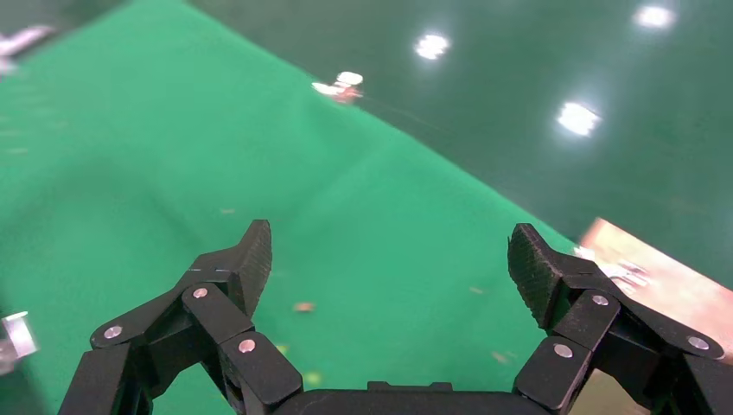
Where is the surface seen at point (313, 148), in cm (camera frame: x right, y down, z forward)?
(-8.3, -9.5, 56.4)

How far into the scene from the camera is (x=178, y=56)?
733 millimetres

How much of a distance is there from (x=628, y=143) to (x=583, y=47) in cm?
17.2

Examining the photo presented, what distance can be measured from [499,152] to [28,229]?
74.1 centimetres

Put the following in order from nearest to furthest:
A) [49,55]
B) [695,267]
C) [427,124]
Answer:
[695,267]
[427,124]
[49,55]

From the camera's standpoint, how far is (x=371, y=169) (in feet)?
1.727

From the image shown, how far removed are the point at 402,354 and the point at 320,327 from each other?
102 millimetres

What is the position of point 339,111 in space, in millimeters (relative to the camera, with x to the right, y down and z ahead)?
(-46, -156, 584)

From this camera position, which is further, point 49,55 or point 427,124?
point 49,55

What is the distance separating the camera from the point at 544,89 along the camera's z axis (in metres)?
0.525

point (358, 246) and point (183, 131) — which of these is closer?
point (358, 246)

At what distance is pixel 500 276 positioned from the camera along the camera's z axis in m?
0.430

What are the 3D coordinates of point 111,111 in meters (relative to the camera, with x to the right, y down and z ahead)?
(-0.483, -0.187, 0.699)

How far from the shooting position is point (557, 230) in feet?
1.443

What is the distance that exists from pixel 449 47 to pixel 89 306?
65.7 cm

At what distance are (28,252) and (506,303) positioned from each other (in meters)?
0.710

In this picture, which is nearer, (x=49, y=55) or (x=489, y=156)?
(x=489, y=156)

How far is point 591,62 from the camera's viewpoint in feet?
1.737

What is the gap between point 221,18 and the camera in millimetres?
759

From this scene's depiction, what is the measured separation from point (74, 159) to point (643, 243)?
867 millimetres

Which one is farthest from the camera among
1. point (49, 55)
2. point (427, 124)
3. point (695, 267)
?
point (49, 55)

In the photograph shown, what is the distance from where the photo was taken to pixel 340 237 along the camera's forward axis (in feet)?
1.611

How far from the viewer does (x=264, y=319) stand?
1.528 ft
